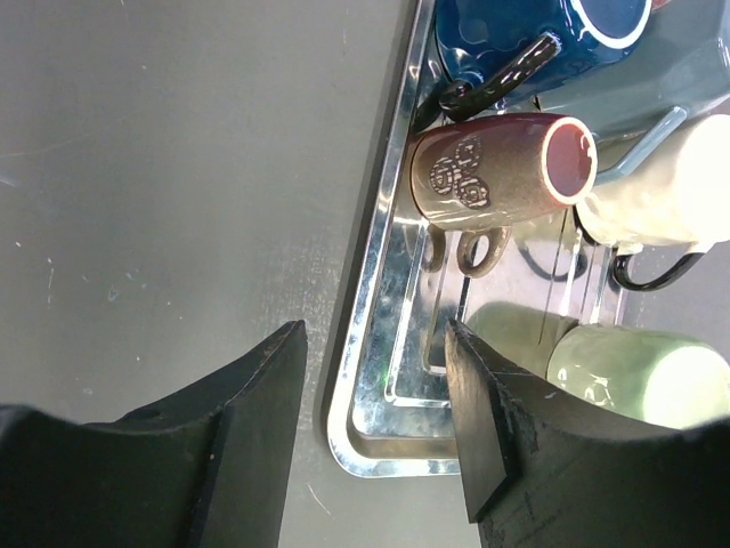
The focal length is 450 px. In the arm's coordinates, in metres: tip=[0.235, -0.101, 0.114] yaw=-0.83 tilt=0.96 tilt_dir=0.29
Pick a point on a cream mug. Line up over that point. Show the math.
Cream mug: pixel (673, 200)
Where the gripper would land: (277, 305)
Offset right in the picture ≈ 0.230 m
Offset up in the picture ≈ 0.059 m
Picture right, in the arm's axes = (cos(yaw), sin(yaw)) = (cos(-0.83), sin(-0.83)) = (0.675, -0.738)
Picture up, in the arm's axes = (-sin(yaw), cos(yaw)) = (0.738, 0.675)
Move = offset right × picture right + offset up × picture up = 0.230 × (0.675, -0.738) + 0.059 × (0.738, 0.675) = (0.199, -0.130) m
Goal = tip + move = (0.235, -0.101) + (0.199, -0.130) = (0.434, -0.231) m
Distance to move = √(0.199² + (-0.130)²) = 0.238 m
Lined up before moving (within 0.02 m)? 0.238 ≥ 0.02, so no
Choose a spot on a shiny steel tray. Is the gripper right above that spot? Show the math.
Shiny steel tray: pixel (389, 419)
Where the gripper would land: (277, 305)
Offset right in the picture ≈ 0.071 m
Offset up in the picture ≈ -0.076 m
Picture right, in the arm's axes = (cos(yaw), sin(yaw)) = (cos(-0.83), sin(-0.83)) = (0.675, -0.738)
Picture up, in the arm's axes = (-sin(yaw), cos(yaw)) = (0.738, 0.675)
Move = offset right × picture right + offset up × picture up = 0.071 × (0.675, -0.738) + (-0.076) × (0.738, 0.675) = (-0.008, -0.104) m
Goal = tip + move = (0.235, -0.101) + (-0.008, -0.104) = (0.227, -0.205) m
Distance to move = √((-0.008)² + (-0.104)²) = 0.104 m
Lined up (within 0.02 m)? 0.104 ≥ 0.02, so no
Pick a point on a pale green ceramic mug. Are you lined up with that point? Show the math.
Pale green ceramic mug: pixel (657, 377)
Where the gripper would land: (277, 305)
Offset right in the picture ≈ 0.210 m
Offset up in the picture ≈ -0.050 m
Picture right, in the arm's axes = (cos(yaw), sin(yaw)) = (cos(-0.83), sin(-0.83)) = (0.675, -0.738)
Picture up, in the arm's axes = (-sin(yaw), cos(yaw)) = (0.738, 0.675)
Move = offset right × picture right + offset up × picture up = 0.210 × (0.675, -0.738) + (-0.050) × (0.738, 0.675) = (0.105, -0.189) m
Goal = tip + move = (0.235, -0.101) + (0.105, -0.189) = (0.340, -0.290) m
Distance to move = √(0.105² + (-0.189)²) = 0.216 m
Lined up (within 0.02 m)? 0.216 ≥ 0.02, so no
